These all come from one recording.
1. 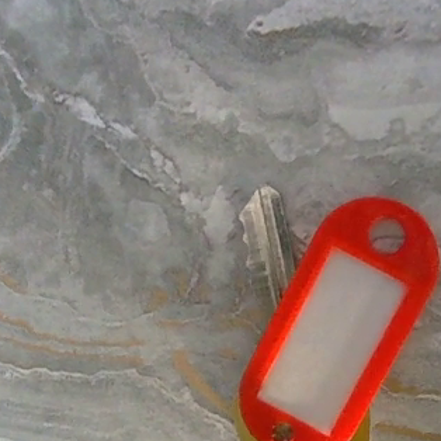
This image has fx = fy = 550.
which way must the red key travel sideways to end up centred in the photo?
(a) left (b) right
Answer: (a)
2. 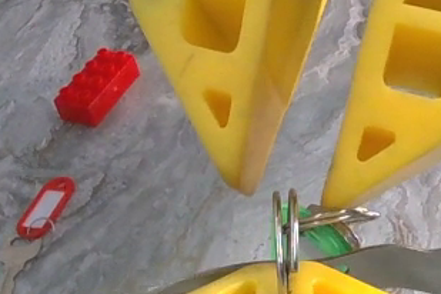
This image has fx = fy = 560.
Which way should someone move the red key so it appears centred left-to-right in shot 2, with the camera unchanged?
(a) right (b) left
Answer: (a)
